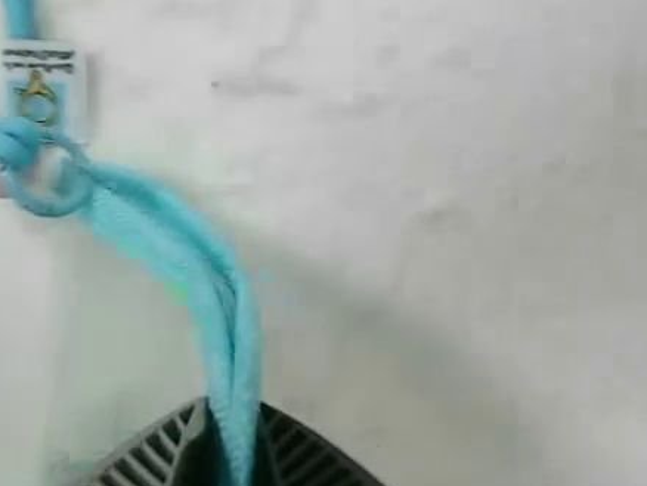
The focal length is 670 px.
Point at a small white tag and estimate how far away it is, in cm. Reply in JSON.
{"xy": [43, 71], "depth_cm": 21.1}
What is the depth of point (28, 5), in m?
0.208
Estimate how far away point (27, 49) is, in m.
0.210
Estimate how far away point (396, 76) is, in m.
0.170
